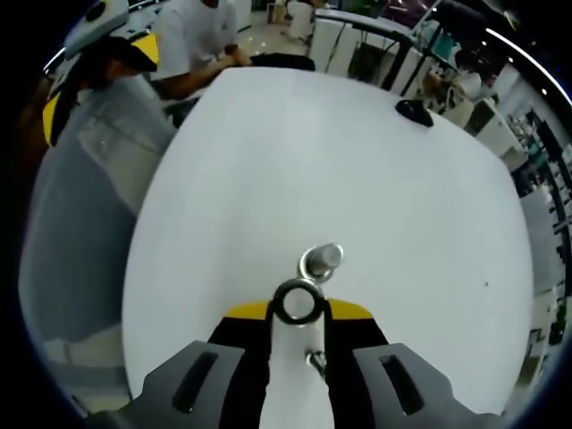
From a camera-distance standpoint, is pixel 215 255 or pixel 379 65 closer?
pixel 215 255

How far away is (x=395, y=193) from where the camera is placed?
24.1 centimetres

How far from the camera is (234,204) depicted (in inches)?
8.38

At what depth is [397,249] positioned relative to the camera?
0.210m

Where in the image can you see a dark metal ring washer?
(297, 301)

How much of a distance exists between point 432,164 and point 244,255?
35.6 centimetres

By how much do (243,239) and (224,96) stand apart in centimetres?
28.7

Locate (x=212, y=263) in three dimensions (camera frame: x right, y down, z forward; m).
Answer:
(-0.086, 0.048, 0.185)

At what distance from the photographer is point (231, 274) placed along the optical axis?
18.3 cm

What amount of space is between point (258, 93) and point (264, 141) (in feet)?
0.468

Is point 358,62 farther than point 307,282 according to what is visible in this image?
Yes

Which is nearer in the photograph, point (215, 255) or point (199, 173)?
point (215, 255)

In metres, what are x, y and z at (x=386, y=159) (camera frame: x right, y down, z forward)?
(0.149, -0.093, 0.265)

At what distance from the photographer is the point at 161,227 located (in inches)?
7.59

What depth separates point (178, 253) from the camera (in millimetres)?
184

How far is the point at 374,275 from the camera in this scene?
7.69 inches

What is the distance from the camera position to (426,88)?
1.222 metres

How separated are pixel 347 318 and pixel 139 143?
0.353 metres
